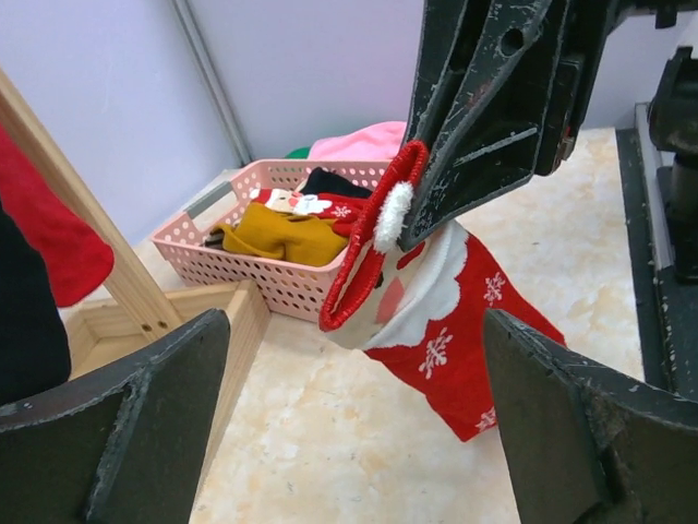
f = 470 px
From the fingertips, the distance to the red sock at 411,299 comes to 2.1 in.
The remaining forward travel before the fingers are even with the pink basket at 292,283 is 7.7 in.
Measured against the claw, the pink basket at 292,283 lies left.
